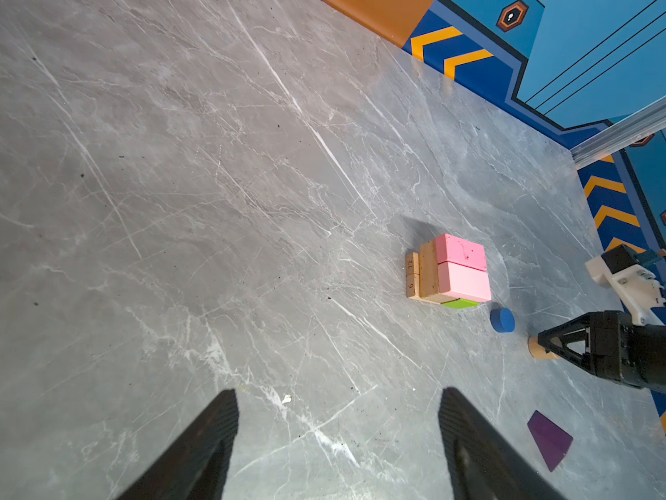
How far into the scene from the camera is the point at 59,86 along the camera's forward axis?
0.232 meters

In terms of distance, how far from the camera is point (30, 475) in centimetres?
16.8

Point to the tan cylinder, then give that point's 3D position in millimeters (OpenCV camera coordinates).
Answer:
(538, 348), at (288, 128, 385)

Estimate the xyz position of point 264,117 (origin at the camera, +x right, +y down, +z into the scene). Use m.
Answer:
(-0.076, -0.138, 0.311)

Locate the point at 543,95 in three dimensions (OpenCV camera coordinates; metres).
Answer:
(0.467, -0.320, 0.600)

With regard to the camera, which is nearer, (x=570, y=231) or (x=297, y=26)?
(x=297, y=26)

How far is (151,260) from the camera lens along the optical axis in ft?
0.738

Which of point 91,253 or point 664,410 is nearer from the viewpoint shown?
point 91,253

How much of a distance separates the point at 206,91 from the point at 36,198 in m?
0.167

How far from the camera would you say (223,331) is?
0.232m

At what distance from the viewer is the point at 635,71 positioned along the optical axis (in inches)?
21.49

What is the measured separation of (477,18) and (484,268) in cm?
42.8

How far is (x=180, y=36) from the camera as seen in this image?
295 millimetres

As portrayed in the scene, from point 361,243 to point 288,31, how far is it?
0.932 ft

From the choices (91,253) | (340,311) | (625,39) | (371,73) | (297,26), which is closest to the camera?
(91,253)

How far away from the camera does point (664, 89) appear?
58.2cm

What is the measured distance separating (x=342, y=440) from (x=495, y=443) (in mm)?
214

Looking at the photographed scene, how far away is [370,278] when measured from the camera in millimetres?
310

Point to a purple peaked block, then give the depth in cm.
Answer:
(549, 440), 33.4 cm
